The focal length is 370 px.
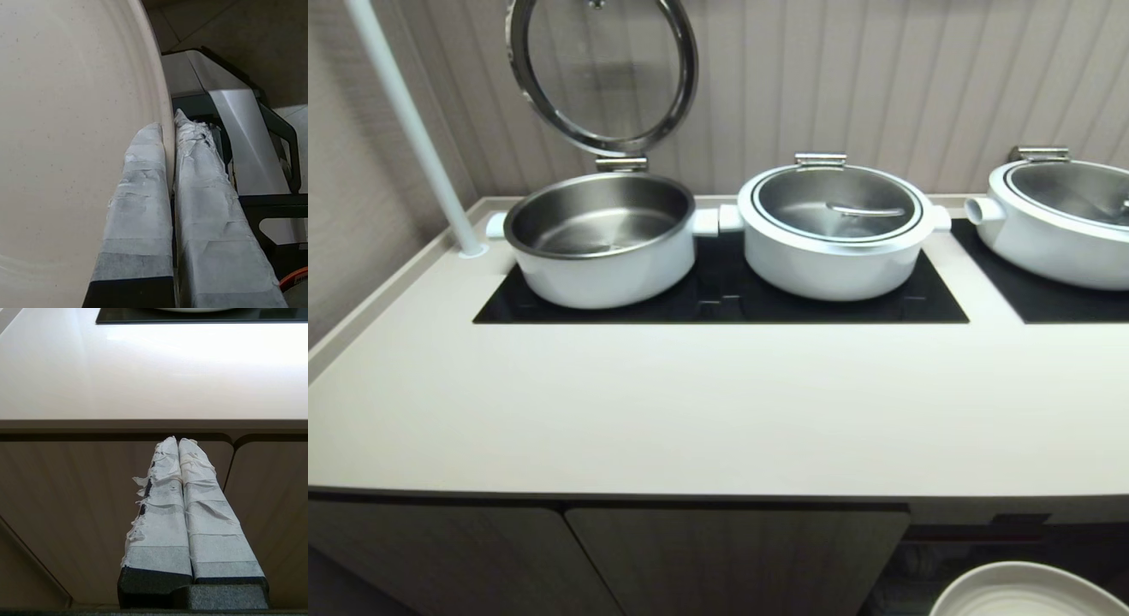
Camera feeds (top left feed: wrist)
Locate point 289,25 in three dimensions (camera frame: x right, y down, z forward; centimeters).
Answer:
(35.9, -34.2, 98.4)

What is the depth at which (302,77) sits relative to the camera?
101.2 centimetres

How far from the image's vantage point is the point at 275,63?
102.6 centimetres

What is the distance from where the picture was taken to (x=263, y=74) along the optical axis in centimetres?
104.5

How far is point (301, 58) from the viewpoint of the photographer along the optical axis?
100.0 centimetres

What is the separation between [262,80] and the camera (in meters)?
1.051

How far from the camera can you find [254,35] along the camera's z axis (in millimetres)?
1024

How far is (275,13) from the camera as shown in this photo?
98.9 cm

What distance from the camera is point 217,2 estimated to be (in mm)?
1031

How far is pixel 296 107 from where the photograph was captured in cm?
104.0
